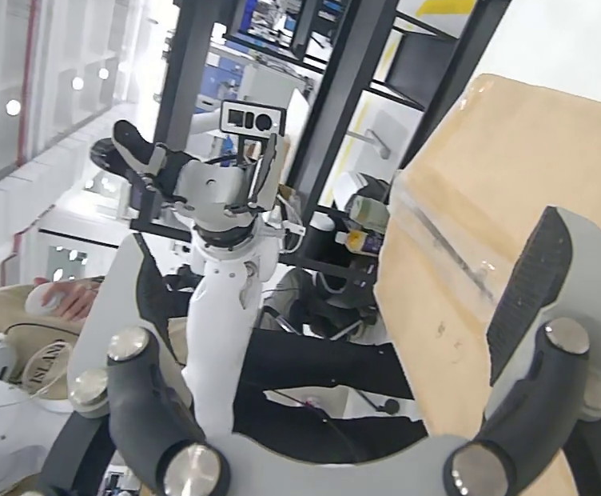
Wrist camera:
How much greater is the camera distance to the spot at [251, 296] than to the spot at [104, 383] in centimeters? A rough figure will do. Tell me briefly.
The spot at [251, 296] is 42 centimeters farther back.
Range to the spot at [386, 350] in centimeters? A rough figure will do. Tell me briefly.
The spot at [386, 350] sits about 114 centimeters away.
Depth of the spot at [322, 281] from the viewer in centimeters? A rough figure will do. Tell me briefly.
I'd say 150 centimeters.
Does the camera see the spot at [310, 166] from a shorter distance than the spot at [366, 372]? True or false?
True.
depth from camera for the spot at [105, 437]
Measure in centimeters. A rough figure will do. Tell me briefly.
The camera is 8 centimeters from the spot at [105, 437].
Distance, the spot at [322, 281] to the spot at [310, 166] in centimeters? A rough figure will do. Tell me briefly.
About 66 centimeters, straight-line.
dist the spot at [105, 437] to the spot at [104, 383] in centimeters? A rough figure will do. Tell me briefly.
Looks like 1 centimeter.
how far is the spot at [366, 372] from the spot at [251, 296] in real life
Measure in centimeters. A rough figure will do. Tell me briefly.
Close to 68 centimeters.
